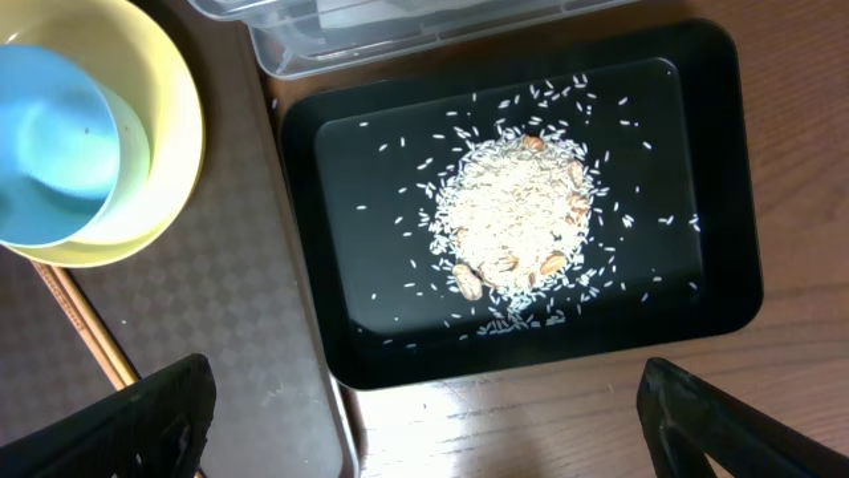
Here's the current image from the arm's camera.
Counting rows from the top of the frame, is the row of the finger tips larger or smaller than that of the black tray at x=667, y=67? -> larger
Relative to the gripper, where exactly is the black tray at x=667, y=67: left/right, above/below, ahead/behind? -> 0.161m to the right, 0.056m up and 0.231m forward
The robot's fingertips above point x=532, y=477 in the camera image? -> yes
